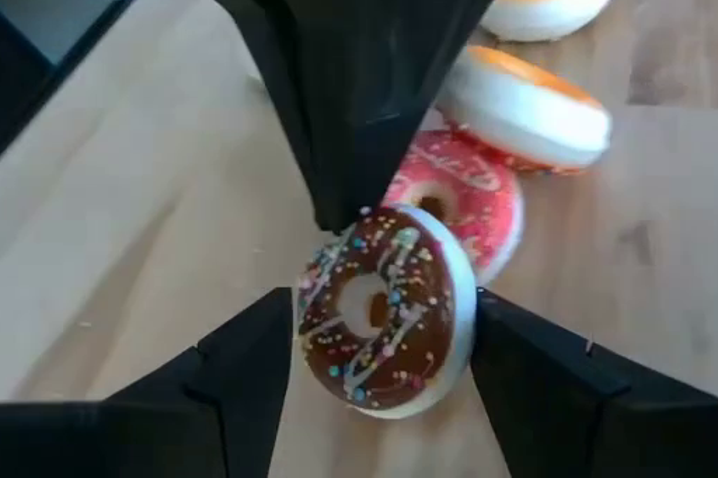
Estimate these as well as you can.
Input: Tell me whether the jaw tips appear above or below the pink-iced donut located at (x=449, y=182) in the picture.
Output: below
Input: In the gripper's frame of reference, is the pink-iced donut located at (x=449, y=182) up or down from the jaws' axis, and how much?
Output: 23mm up
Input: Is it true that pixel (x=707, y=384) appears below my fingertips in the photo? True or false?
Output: true
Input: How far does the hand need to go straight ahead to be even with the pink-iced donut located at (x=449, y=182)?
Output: 28mm
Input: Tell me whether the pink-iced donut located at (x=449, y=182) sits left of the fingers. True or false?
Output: false
